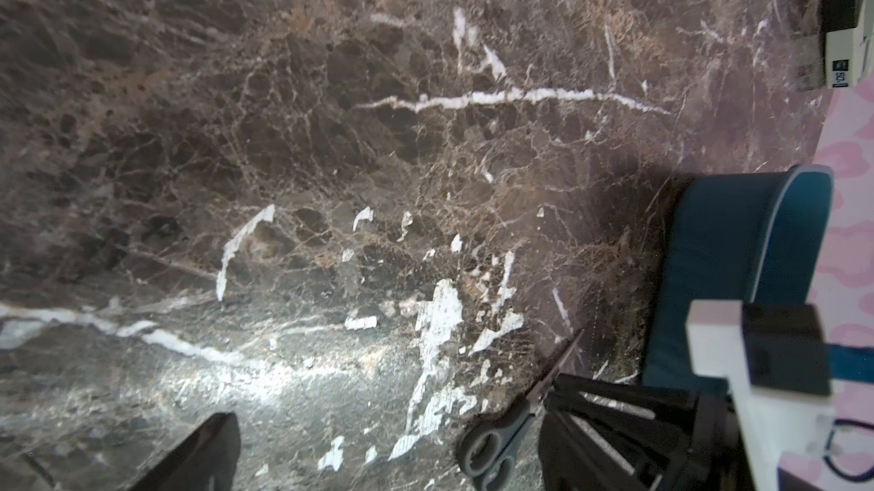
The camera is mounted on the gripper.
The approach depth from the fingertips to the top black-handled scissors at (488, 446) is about 88 mm.
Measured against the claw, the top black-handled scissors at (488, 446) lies right.
